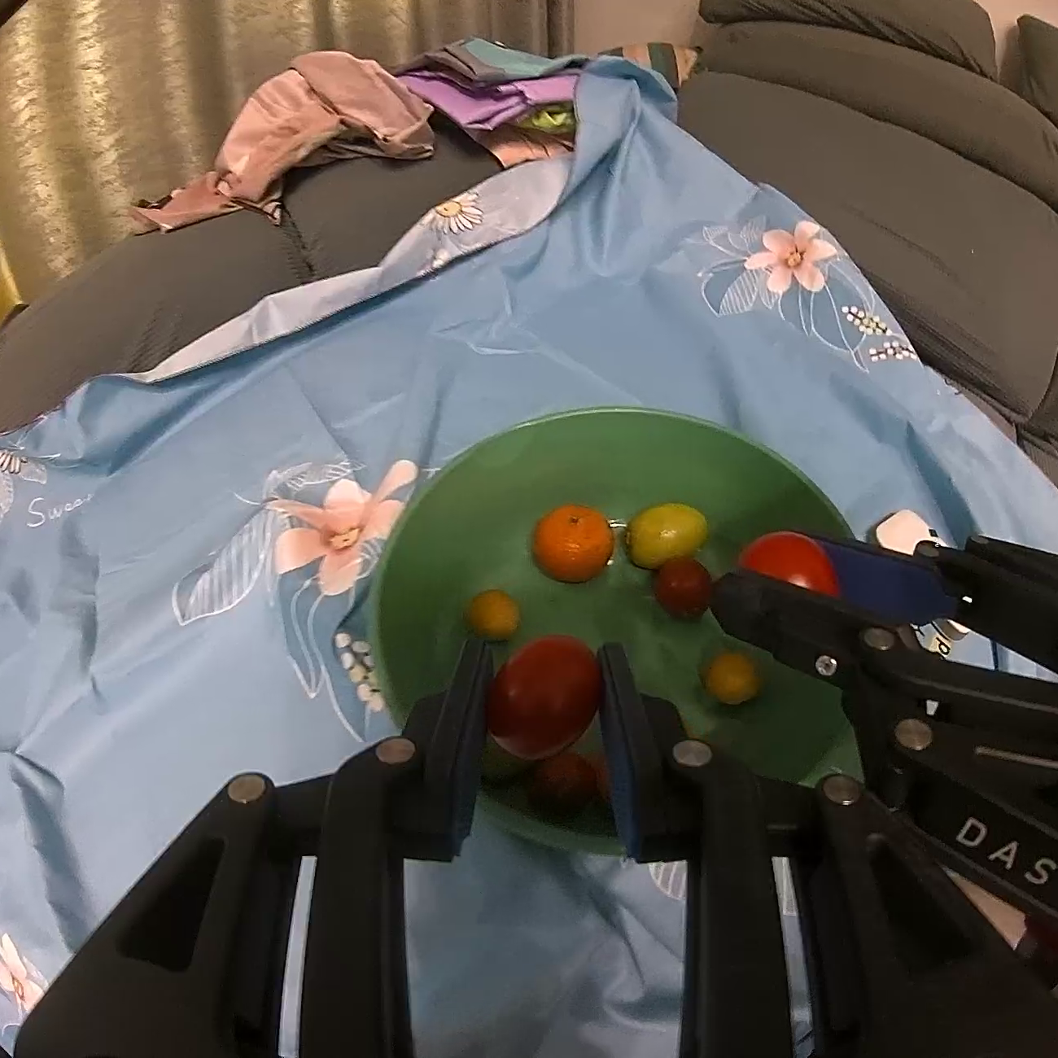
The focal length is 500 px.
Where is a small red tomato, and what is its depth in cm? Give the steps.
Pixel: (682, 587)
Opposite edges: (676, 618), (687, 556)
Apparent size = √((687 − 676)² + (618 − 556)²) = 63 px
Actual size ≈ 3.2 cm
Distance from the camera = focal length × actual size / apparent size = 500 × 3.2 / 63 = 25.4 cm
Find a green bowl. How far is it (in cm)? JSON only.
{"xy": [719, 455], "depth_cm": 24.3}
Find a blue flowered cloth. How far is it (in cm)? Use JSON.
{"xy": [182, 455], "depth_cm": 36.8}
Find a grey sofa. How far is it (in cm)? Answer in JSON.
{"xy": [915, 203], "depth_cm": 40.5}
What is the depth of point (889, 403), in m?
0.349
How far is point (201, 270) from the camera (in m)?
0.377
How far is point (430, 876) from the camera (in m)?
0.174
